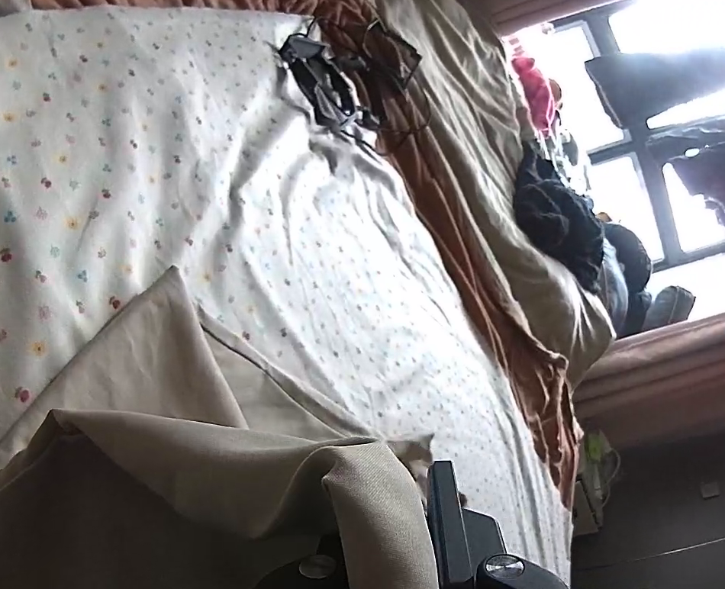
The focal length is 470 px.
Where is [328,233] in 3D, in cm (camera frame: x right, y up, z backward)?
(-3.8, 6.7, -51.3)

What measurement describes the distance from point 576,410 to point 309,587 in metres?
1.923

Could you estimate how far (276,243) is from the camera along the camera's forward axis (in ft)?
1.388

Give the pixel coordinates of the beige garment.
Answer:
(116, 509)

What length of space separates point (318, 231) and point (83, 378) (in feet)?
1.070

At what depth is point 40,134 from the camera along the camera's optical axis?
0.737 feet

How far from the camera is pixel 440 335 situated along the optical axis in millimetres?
684

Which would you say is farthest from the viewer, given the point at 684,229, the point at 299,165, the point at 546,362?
the point at 684,229

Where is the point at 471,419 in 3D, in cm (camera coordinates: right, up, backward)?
(16.5, -18.9, -68.1)

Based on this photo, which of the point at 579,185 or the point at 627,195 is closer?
the point at 579,185

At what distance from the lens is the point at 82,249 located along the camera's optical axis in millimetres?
235

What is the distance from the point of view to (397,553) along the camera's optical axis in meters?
0.076

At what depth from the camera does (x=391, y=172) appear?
2.271 ft

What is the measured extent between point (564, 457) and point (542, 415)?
159 millimetres

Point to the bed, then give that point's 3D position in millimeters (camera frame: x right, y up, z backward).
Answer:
[24,165], at (-193, 79, -210)

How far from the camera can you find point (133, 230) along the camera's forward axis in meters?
0.277

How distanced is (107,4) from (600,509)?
2.169m

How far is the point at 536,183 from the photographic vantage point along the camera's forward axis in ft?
4.274

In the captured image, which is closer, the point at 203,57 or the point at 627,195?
the point at 203,57
